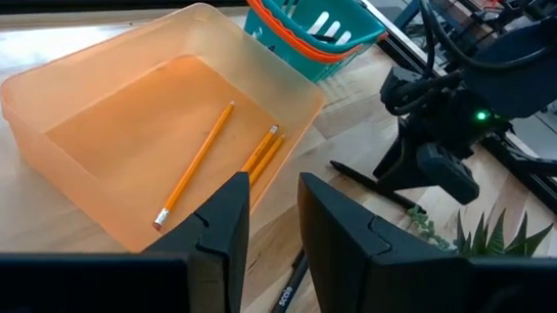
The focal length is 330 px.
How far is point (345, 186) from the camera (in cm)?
39.9
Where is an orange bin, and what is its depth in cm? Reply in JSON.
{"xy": [110, 112], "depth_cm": 31.8}
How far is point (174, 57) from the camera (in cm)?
40.4
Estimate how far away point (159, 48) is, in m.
0.365
